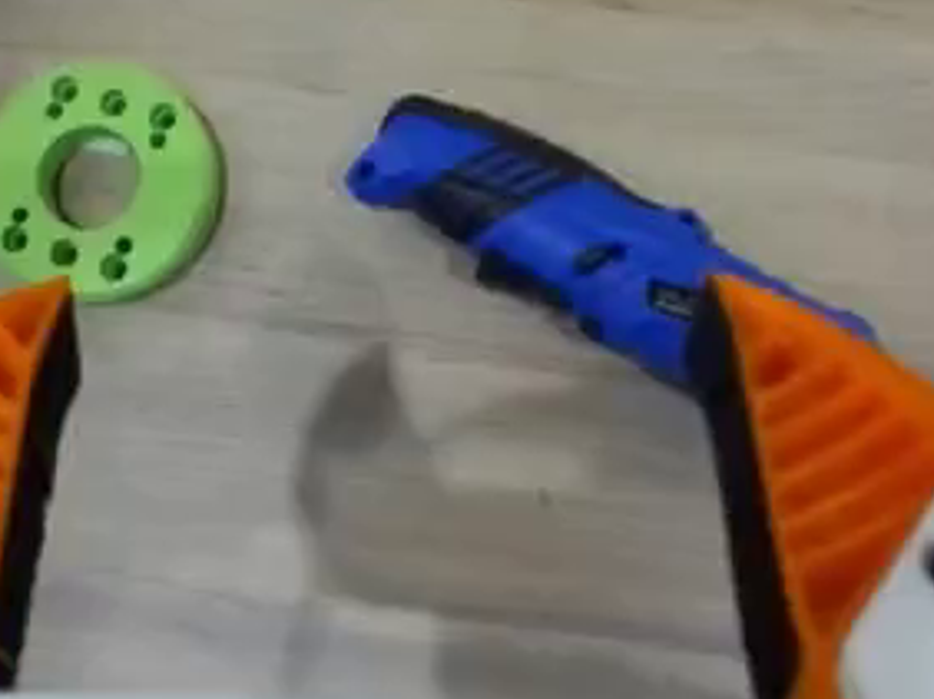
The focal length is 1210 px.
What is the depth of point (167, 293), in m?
0.449
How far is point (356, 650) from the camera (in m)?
0.425
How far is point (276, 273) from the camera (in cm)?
44.7
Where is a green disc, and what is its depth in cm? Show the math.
Location: (94, 101)
Opposite edges: (96, 61), (96, 299)
Apparent span = 299 - 61 = 238 px
Real span ≈ 8.8 cm
Depth = focal length × real span / apparent span = 1210 × 8.8 / 238 = 44.7 cm
